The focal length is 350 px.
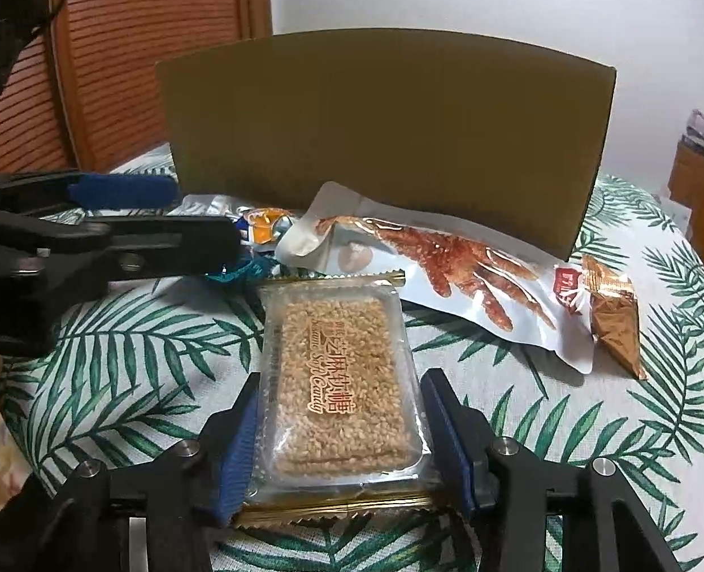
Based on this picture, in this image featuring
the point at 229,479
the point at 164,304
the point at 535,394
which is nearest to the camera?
the point at 229,479

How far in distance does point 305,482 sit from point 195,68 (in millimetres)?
248

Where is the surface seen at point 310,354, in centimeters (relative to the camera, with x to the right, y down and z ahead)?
(-1.4, 2.3, 11.5)

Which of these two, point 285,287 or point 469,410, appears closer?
point 469,410

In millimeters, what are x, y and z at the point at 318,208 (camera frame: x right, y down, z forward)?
(-19, -46, 202)

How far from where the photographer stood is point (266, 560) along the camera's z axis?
7.6cm

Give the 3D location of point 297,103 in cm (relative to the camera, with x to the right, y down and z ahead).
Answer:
(-3.2, -10.9, 18.5)

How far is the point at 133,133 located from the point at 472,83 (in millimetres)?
899

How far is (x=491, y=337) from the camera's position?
0.146m

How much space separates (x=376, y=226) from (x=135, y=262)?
0.124 metres

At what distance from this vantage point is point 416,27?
1515mm

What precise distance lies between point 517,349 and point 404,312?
0.055m

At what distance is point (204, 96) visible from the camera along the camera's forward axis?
0.662 feet

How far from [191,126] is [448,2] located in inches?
75.54

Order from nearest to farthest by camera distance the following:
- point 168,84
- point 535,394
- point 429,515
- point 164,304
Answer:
point 429,515, point 535,394, point 164,304, point 168,84

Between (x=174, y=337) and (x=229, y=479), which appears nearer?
(x=229, y=479)

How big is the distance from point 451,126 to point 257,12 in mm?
1250

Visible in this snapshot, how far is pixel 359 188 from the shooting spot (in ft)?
0.686

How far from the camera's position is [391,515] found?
89mm

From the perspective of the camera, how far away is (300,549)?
0.080 meters

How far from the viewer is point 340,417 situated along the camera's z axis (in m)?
0.098

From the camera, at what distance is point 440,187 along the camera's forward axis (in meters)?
0.189

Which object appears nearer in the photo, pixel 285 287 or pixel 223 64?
pixel 285 287
